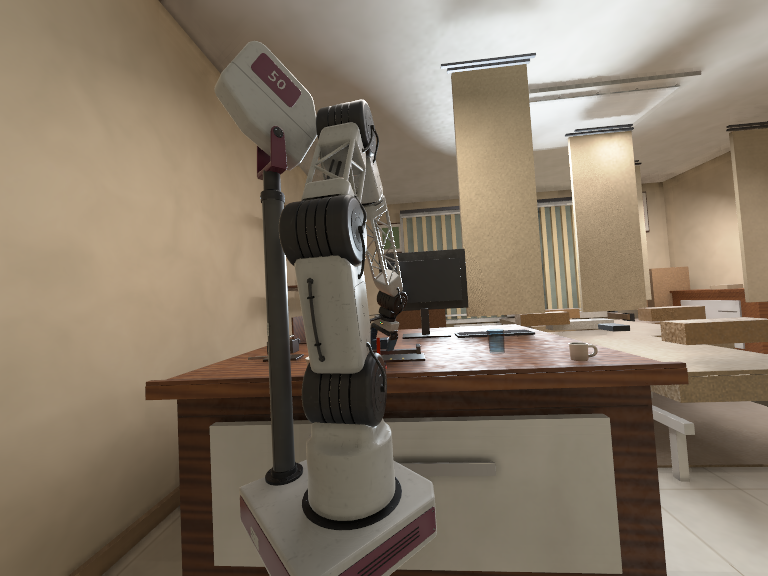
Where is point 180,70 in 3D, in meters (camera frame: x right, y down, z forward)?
(-1.336, -1.428, 1.994)

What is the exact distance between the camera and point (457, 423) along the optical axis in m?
1.001

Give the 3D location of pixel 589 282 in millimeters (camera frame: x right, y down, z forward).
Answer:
(2237, -60, 3306)

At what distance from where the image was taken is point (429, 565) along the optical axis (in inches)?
39.14

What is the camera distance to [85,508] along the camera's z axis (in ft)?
4.200

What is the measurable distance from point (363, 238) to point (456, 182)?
4964 mm

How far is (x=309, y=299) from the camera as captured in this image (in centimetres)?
57.6

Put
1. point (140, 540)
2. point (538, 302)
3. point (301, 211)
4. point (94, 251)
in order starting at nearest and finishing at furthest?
point (301, 211)
point (94, 251)
point (140, 540)
point (538, 302)

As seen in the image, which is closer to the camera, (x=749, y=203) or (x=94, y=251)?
(x=94, y=251)

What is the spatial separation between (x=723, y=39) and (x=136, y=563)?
5.038 m

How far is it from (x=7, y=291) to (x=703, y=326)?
331.2 cm

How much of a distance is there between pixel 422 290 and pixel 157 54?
2.133 metres

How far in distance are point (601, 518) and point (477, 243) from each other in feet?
5.464

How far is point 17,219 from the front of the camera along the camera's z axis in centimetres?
111.2

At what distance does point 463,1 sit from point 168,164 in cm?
212.9

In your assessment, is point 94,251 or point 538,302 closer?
point 94,251

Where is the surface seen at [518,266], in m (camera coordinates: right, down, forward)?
(0.980, -0.157, 2.214)

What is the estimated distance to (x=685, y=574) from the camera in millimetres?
1160

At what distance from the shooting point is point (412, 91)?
2.786 m

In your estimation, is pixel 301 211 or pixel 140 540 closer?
pixel 301 211

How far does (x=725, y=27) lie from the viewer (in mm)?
2273

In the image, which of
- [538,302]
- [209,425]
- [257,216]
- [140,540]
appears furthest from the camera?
[257,216]

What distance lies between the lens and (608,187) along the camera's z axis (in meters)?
3.320
